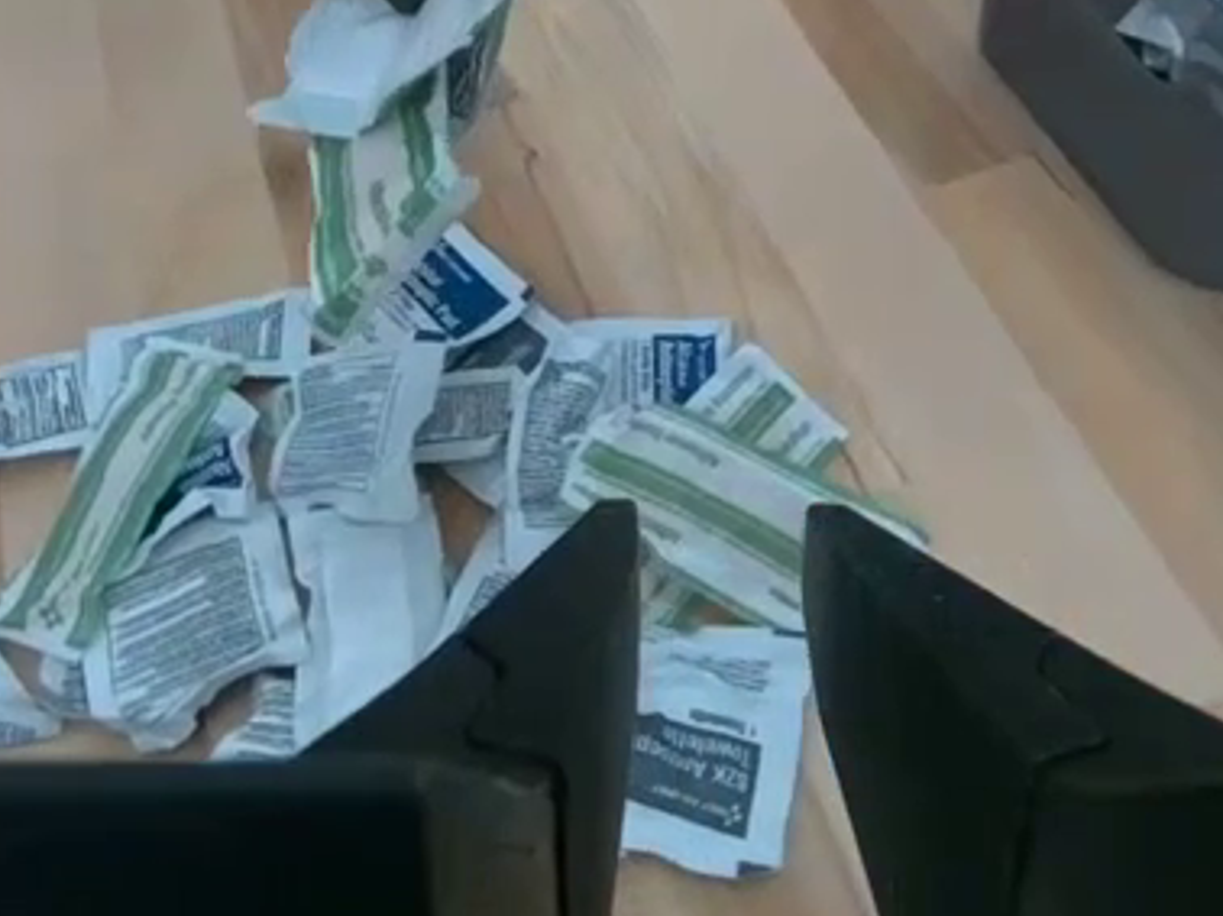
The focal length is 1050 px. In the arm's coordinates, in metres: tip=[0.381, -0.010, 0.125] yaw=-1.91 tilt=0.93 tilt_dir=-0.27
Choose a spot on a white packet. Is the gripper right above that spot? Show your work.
White packet: pixel (726, 671)
Going straight down, the gripper lands at: (728, 789)
Gap right in the image ≈ 0.001 m
Gap up in the image ≈ 0.025 m
Image right, in the arm's axes = (cos(yaw), sin(yaw)) = (cos(-1.91), sin(-1.91)) = (-0.333, -0.943)
Image up, in the arm's axes = (-sin(yaw), cos(yaw)) = (0.943, -0.333)
Move = gap right × image right + gap up × image up = 0.001 × (-0.333, -0.943) + 0.025 × (0.943, -0.333) = (0.023, -0.009) m
Target = tip + move = (0.381, -0.010) + (0.023, -0.009) = (0.404, -0.019) m
Distance to move = √(0.023² + (-0.009)²) = 0.025 m
Lined up (within 0.02 m)? 0.025 ≥ 0.02, so no
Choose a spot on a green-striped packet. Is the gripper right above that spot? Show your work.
Green-striped packet: pixel (50, 603)
Going straight down, the gripper lands at: (728, 789)
Gap right in the image ≈ -0.157 m
Gap up in the image ≈ 0.043 m
Image right, in the arm's axes = (cos(yaw), sin(yaw)) = (cos(-1.91), sin(-1.91)) = (-0.333, -0.943)
Image up, in the arm's axes = (-sin(yaw), cos(yaw)) = (0.943, -0.333)
Move = gap right × image right + gap up × image up = -0.157 × (-0.333, -0.943) + 0.043 × (0.943, -0.333) = (0.093, 0.134) m
Target = tip + move = (0.381, -0.010) + (0.093, 0.134) = (0.474, 0.124) m
Distance to move = √(0.093² + 0.134²) = 0.163 m
Lined up (within 0.02 m)? 0.163 ≥ 0.02, so no
